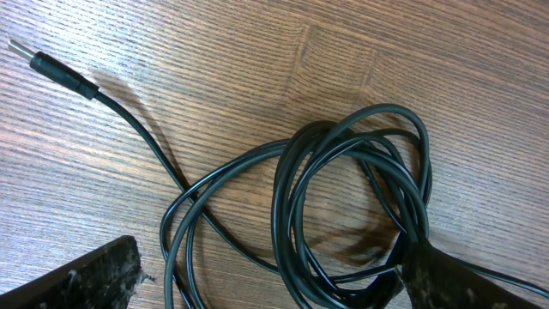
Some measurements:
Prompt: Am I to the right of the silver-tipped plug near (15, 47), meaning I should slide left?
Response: Yep

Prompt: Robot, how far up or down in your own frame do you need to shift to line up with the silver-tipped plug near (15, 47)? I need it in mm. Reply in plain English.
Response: In gripper coordinates, the vertical delta from the gripper's pointing axis to the silver-tipped plug near (15, 47) is 62 millimeters up.

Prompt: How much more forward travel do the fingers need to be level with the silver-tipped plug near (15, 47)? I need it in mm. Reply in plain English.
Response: The approach-axis offset between the TCP and the silver-tipped plug near (15, 47) is 53 millimeters.

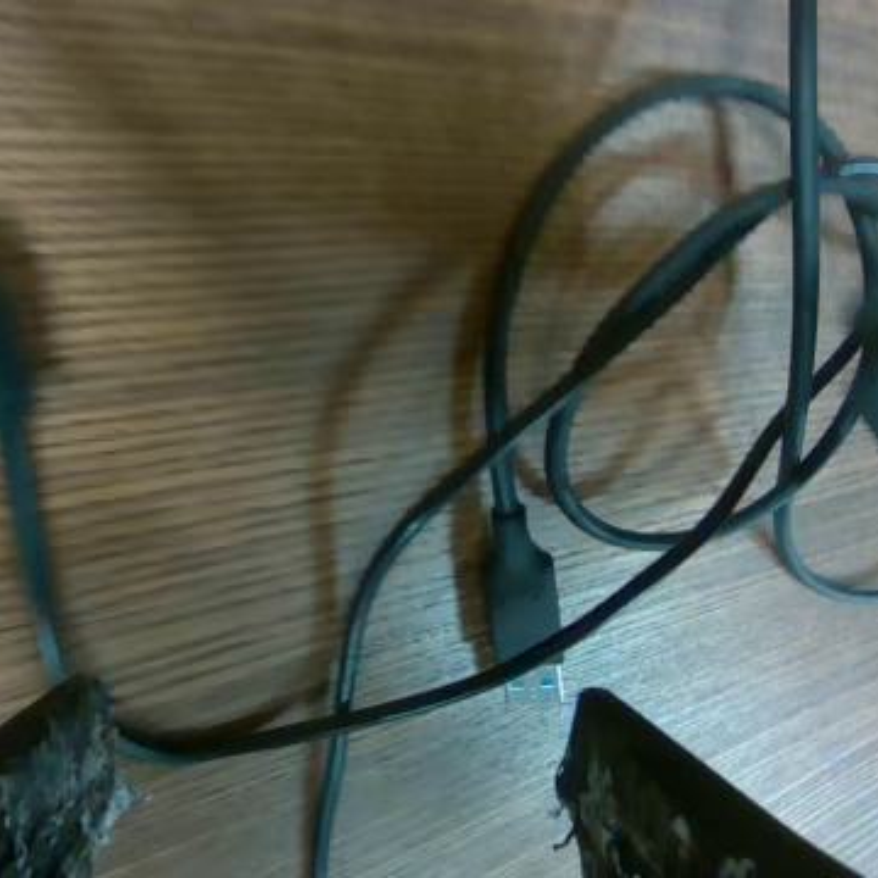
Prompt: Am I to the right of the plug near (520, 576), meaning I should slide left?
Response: Nope

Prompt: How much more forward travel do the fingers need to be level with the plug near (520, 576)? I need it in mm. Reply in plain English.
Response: The approach-axis offset between the TCP and the plug near (520, 576) is 60 millimeters.

